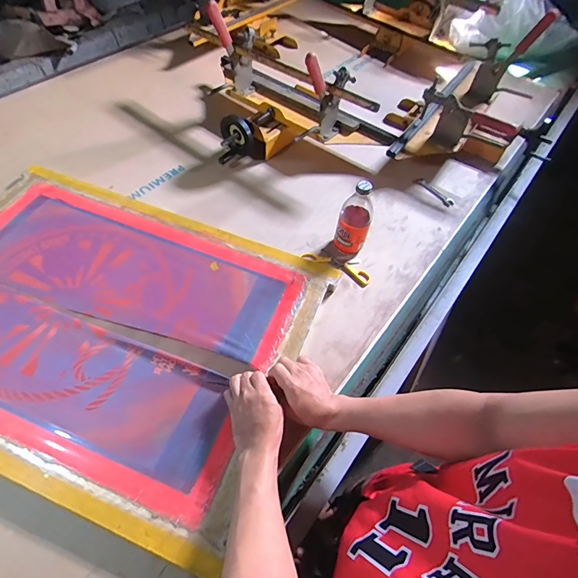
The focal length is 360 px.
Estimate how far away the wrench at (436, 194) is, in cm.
91.8
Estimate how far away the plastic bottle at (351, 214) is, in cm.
73.9
